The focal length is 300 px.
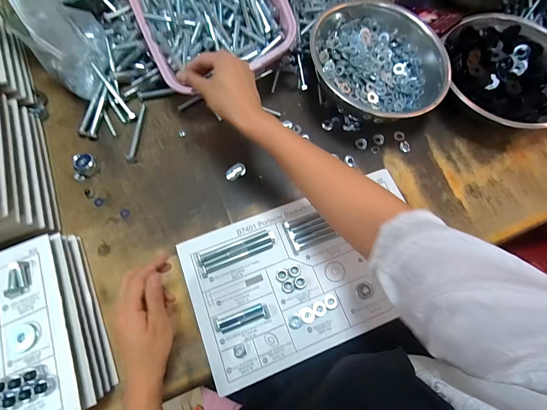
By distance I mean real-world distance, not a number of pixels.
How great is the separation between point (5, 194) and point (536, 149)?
868 mm

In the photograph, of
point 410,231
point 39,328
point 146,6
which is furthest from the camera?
point 146,6

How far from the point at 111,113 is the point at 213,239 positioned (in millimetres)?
310

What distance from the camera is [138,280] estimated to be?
1.172ft

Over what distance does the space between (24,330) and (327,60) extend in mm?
602

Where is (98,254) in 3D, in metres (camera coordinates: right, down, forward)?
(-0.275, 0.078, 0.481)

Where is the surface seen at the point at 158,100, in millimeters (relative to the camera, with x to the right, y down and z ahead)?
(-218, -199, 570)

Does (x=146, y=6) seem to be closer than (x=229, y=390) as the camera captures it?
No

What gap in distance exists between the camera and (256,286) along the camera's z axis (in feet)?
1.515

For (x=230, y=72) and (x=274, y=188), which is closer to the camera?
(x=230, y=72)

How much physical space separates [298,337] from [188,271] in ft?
0.634

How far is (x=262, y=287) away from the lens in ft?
1.515

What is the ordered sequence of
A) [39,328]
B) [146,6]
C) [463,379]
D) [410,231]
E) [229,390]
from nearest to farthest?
1. [463,379]
2. [410,231]
3. [39,328]
4. [229,390]
5. [146,6]

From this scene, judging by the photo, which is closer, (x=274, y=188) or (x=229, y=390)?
(x=229, y=390)

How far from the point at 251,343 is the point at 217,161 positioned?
11.84 inches

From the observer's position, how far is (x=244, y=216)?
1.644ft

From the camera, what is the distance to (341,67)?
54.6cm

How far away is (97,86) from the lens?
1.787 feet

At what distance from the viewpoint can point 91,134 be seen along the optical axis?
0.537 metres

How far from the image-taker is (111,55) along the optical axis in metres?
0.558

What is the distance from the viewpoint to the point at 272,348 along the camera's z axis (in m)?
0.433

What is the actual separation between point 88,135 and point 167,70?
190 mm

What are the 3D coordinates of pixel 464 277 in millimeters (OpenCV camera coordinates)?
(154, 58, 236)
